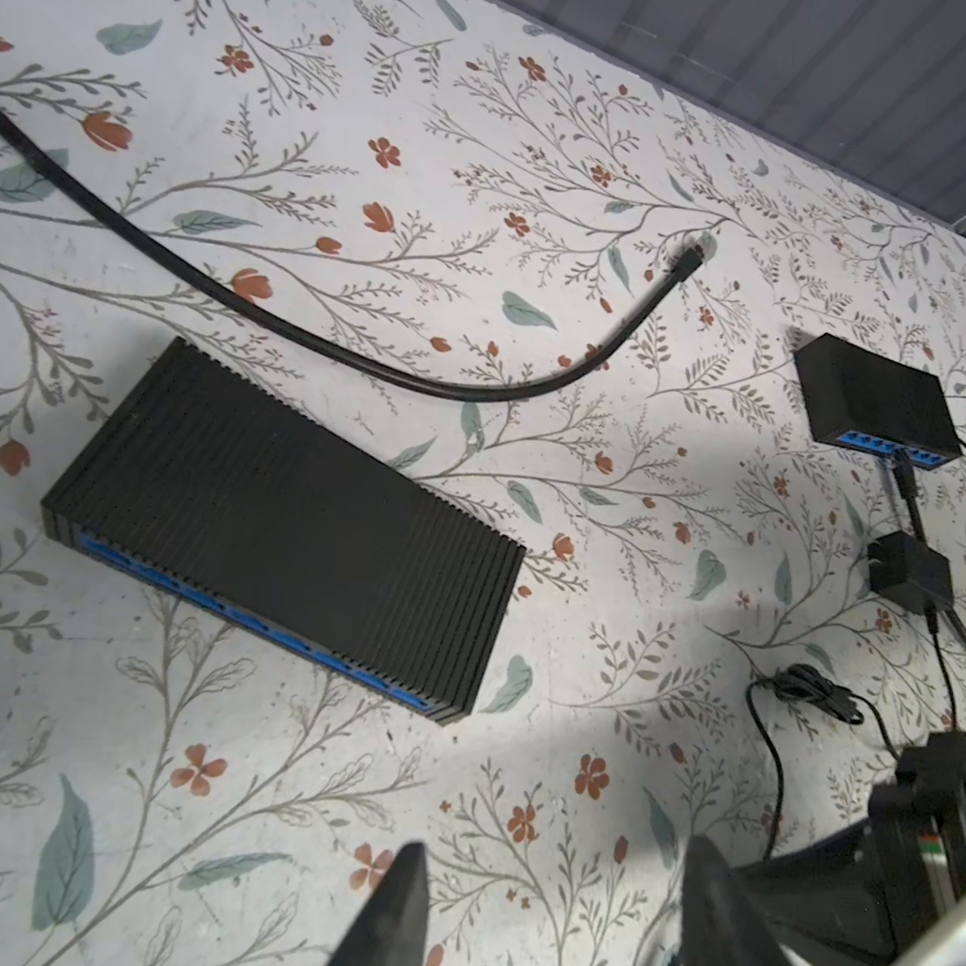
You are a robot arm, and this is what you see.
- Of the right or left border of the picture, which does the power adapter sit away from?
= left
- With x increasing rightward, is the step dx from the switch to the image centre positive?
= yes
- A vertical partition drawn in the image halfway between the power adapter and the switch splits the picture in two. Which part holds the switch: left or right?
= left
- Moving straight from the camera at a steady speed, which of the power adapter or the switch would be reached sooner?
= the switch
